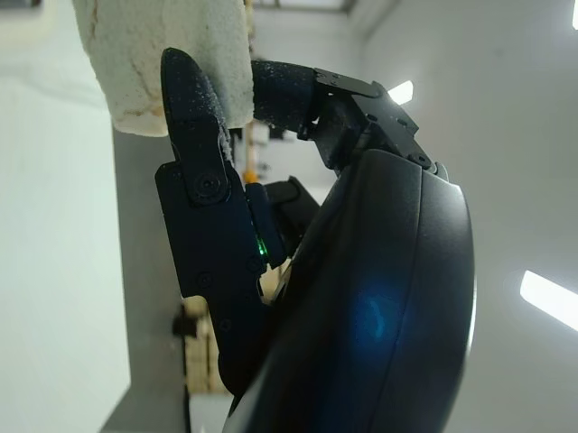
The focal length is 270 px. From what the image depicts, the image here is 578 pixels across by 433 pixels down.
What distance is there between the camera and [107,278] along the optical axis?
0.58 meters

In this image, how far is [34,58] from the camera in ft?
1.20

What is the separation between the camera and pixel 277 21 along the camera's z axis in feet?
13.41

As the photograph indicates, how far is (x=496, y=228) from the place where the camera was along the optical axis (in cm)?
233.3

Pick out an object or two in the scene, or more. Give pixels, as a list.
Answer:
- pale slice (153,54)

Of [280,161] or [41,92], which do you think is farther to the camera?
[280,161]

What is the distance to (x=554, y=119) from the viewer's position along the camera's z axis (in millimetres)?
2002

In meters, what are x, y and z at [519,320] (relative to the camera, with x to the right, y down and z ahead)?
(1.896, 0.860, 2.098)

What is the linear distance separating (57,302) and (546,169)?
9.608 feet

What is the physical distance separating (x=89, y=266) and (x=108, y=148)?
24.2 cm

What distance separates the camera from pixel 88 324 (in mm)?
515

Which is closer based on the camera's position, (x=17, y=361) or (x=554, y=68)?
(x=17, y=361)

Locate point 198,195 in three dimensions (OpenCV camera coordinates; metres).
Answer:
(-0.021, -0.004, 0.072)

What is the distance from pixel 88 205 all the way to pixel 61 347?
0.25 meters

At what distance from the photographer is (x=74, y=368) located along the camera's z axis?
1.567ft

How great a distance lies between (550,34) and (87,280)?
10.809 feet

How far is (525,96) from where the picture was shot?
2.20m

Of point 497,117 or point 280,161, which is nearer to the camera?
point 497,117
